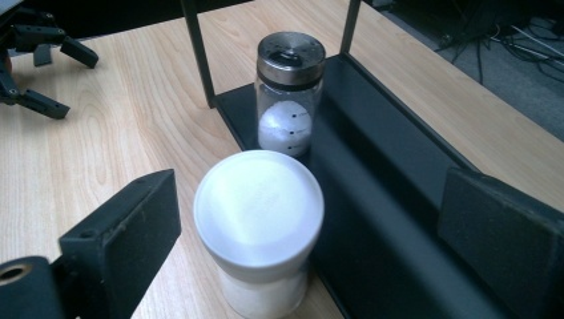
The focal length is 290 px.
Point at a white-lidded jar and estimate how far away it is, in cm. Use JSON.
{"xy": [258, 219], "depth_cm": 12.5}
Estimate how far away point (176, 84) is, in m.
0.384
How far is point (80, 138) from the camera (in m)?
0.325
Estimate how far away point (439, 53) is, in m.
1.573
